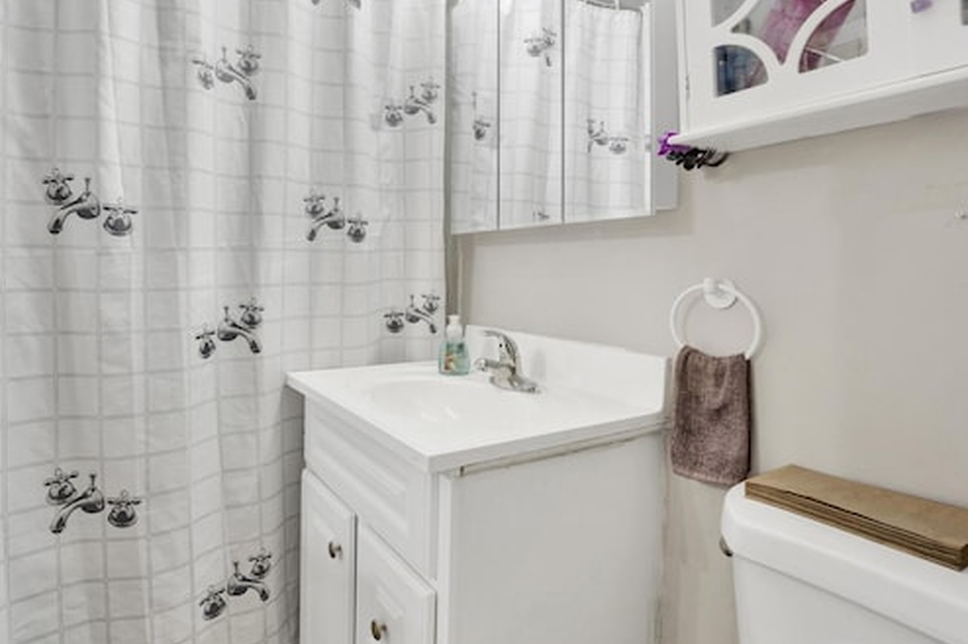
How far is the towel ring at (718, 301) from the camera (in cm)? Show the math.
Edge pixels: (668, 318), (763, 318)
Actual size: about 16.1 cm
Size in pixels = 763 - 668 = 95 px
Focal length: about 540 px
Distance = focal length * actual size / size in pixels = 540 * 16.1 / 95 = 91.5 cm
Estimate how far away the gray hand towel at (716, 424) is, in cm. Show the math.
Edge pixels: (715, 354), (709, 485)
Actual size: about 22.2 cm
Size in pixels = sqrt((715 - 709)^2 + (485 - 354)^2) = 131 px
Distance = focal length * actual size / size in pixels = 540 * 22.2 / 131 = 91.5 cm
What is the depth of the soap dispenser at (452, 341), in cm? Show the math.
Edge pixels: (454, 314), (454, 375)
Actual size: about 15.6 cm
Size in pixels = 375 - 314 = 61 px
Distance = focal length * actual size / size in pixels = 540 * 15.6 / 61 = 138.1 cm
